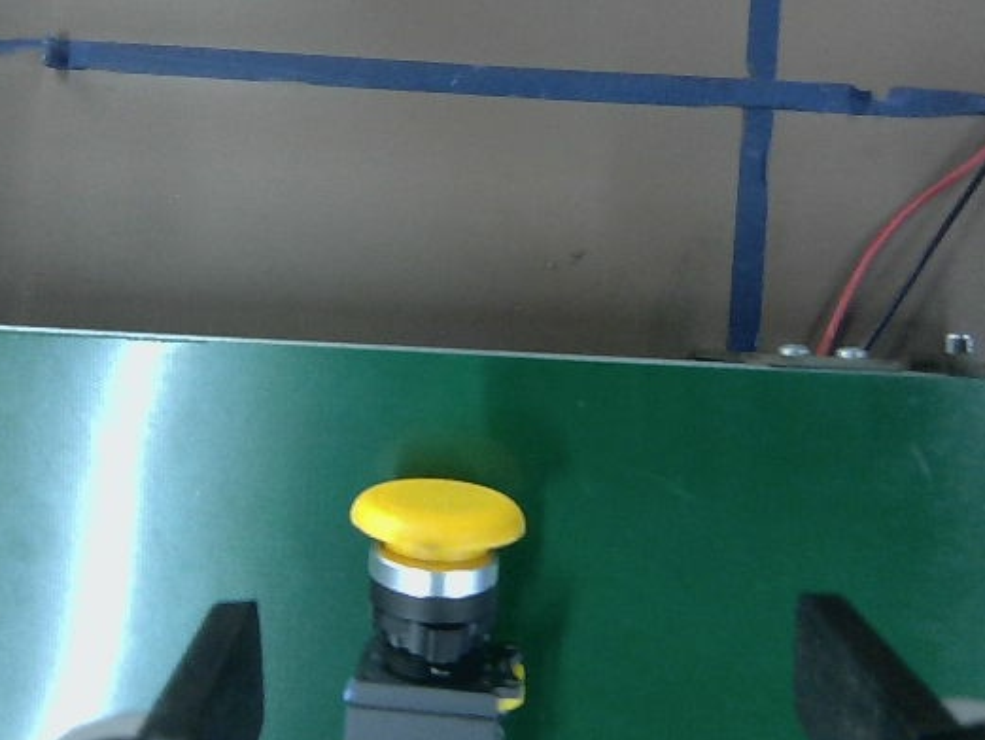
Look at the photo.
How far into the scene is the yellow button, counting from the camera?
[1] 203 millimeters [2] 294 millimeters
[1] 203 millimeters

Would a 60 millimeters slot accommodate the yellow button widthwise?
[1] No [2] Yes
[2] Yes

How long would the yellow button be if I held it up to a ruler?
[1] 68 millimeters [2] 40 millimeters [3] 190 millimeters [4] 114 millimeters
[2] 40 millimeters

